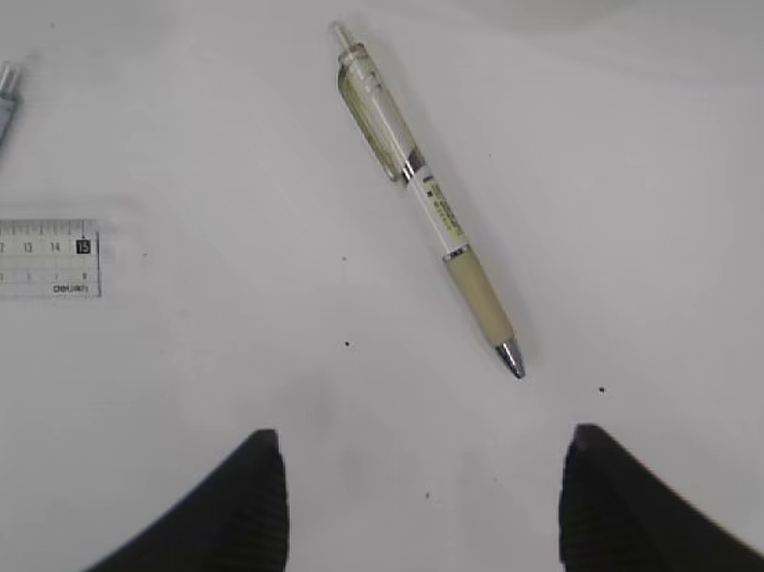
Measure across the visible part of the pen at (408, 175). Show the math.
True size ≈ 14.7 cm
Edges: (332, 31), (516, 377)
Apparent size = sqrt((516 - 332)^2 + (377 - 31)^2) = 392 px
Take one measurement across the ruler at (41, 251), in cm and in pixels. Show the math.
True size ≈ 2.8 cm
Edges: (41, 221), (42, 297)
Apparent size = sqrt((42 - 41)^2 + (297 - 221)^2) = 76 px
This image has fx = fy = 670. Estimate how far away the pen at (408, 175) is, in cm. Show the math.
Depth = focal length * true size / apparent size = 670 * 14.7 / 392 = 25.1 cm
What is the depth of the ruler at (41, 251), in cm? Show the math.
Depth = focal length * true size / apparent size = 670 * 2.8 / 76 = 24.7 cm
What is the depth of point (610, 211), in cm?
26.2
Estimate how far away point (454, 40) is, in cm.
25.6
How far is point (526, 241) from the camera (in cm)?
26.3
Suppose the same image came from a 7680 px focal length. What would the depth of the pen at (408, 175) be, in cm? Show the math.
Depth = focal length * true size / apparent size = 7680 * 14.7 / 392 = 288.0 cm
